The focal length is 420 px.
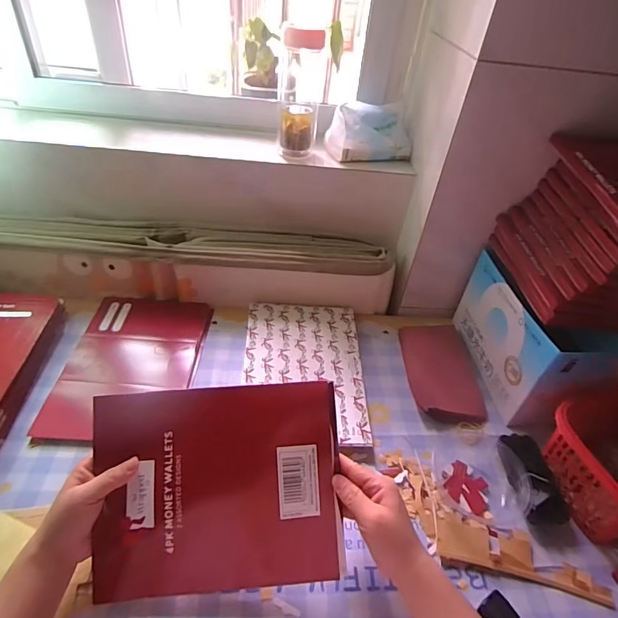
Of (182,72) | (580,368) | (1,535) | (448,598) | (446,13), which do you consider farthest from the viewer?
(182,72)

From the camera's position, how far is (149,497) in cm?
40.9

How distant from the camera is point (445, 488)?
0.504 meters

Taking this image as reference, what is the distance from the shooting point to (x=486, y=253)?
65.5 cm

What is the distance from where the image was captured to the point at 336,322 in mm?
701

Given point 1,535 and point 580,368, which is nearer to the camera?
point 1,535

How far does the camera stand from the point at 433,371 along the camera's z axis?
66.5 cm

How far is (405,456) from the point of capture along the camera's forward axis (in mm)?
552

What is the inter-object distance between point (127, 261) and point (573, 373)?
2.171 ft

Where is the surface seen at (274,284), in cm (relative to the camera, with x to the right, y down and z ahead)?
(-5.8, -4.1, 69.9)

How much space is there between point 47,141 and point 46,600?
59.1 centimetres

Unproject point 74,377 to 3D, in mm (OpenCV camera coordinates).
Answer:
(-336, 98, 600)

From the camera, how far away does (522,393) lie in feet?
1.854

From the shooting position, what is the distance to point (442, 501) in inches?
19.66

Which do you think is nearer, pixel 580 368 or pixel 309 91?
pixel 580 368

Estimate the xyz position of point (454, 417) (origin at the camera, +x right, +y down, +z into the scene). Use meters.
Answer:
(0.211, 0.157, 0.607)

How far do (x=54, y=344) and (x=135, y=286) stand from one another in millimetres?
150

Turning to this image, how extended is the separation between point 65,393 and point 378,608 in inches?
18.74

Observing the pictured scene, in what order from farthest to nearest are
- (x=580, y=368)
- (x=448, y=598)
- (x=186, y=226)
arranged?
(x=186, y=226) → (x=580, y=368) → (x=448, y=598)

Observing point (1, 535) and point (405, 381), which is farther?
point (405, 381)

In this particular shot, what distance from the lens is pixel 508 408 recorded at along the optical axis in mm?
597

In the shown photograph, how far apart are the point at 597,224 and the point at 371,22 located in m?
0.465

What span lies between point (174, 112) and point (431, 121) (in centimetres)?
58.6
